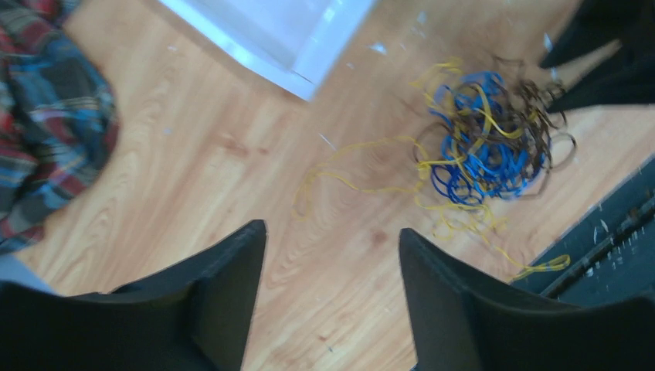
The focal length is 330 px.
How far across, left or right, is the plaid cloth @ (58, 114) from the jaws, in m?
Just about 0.287 metres left.

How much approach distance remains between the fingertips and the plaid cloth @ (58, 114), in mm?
Estimated 191 millimetres.

